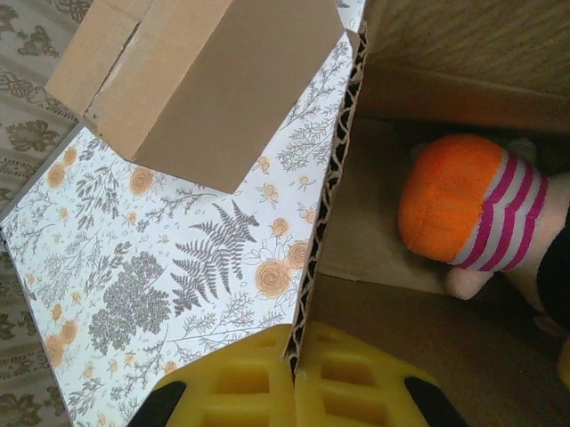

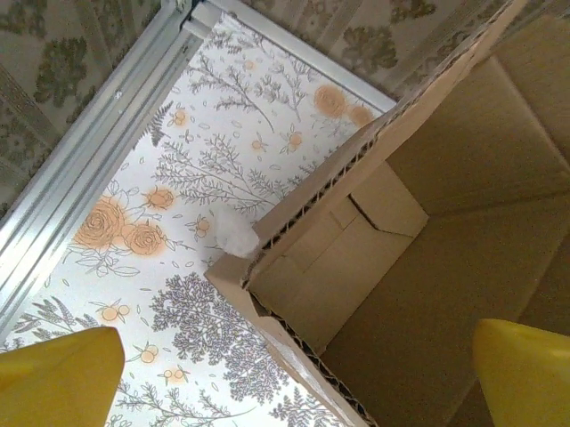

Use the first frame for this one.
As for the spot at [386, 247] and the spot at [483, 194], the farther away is the spot at [386, 247].
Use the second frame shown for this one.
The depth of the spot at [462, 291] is ten inches.
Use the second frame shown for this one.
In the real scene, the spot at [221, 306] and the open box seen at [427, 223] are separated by nine inches, point to point.
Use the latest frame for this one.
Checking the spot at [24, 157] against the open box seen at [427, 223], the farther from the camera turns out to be the open box seen at [427, 223].
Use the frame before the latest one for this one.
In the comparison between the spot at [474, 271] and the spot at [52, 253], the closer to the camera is the spot at [474, 271].
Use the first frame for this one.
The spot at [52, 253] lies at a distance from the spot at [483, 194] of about twenty-three inches.
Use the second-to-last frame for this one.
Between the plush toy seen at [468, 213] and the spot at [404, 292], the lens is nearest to the plush toy seen at [468, 213].
